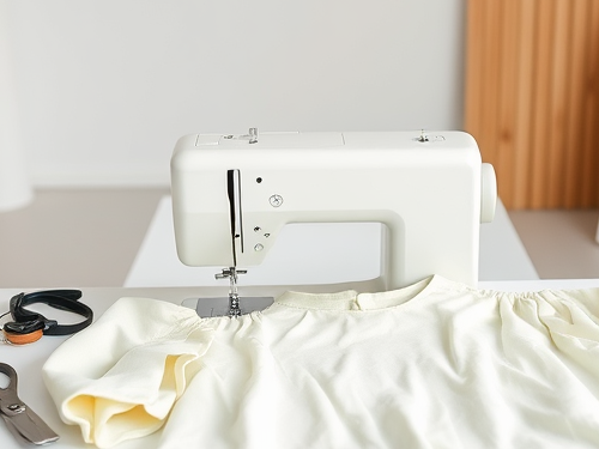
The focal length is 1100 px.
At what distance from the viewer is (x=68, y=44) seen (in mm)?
4816

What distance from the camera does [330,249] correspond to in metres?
2.29

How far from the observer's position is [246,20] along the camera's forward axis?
472 cm

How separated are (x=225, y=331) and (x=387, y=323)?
236mm

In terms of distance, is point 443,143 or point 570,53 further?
point 570,53

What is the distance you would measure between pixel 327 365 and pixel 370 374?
61mm

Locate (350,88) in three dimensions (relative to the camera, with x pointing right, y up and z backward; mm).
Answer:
(222, 592, -4769)

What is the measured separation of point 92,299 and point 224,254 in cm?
30

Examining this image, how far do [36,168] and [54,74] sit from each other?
0.44 metres

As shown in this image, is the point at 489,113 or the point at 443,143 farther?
the point at 489,113

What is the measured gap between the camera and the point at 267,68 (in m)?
4.78

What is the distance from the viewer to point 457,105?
474cm

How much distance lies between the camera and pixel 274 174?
1609 millimetres

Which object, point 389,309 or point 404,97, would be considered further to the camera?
point 404,97

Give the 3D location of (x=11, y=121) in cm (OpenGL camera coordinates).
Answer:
(-123, 44, -475)

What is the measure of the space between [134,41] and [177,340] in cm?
341

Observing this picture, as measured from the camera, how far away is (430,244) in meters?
1.66

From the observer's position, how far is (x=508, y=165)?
458 cm

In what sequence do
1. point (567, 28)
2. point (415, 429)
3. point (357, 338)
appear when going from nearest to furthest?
point (415, 429), point (357, 338), point (567, 28)

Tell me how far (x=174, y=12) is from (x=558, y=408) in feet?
12.0

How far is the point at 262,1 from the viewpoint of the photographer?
4.69 metres

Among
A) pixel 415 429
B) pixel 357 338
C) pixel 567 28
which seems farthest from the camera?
pixel 567 28

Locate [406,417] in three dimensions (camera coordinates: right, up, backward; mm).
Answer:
(130, -233, -1324)
